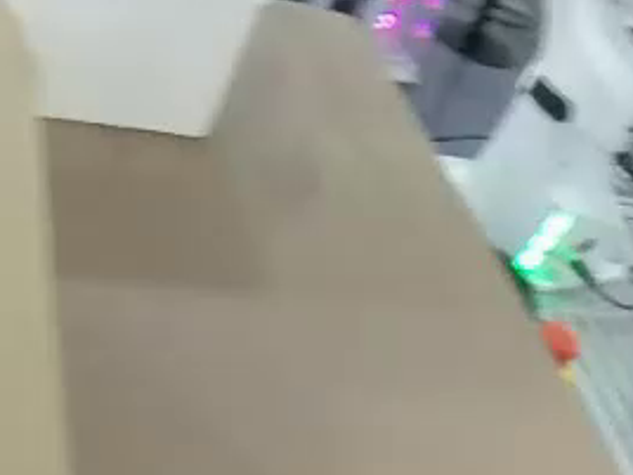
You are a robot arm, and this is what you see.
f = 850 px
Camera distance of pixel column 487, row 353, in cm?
56.2 cm.
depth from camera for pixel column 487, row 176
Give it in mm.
857 mm.
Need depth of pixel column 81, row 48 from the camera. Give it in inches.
21.5 in.
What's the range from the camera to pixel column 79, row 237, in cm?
49.2 cm.
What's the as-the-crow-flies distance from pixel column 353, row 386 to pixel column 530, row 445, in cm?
12.1 cm.
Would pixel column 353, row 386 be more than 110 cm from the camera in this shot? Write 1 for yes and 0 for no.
0
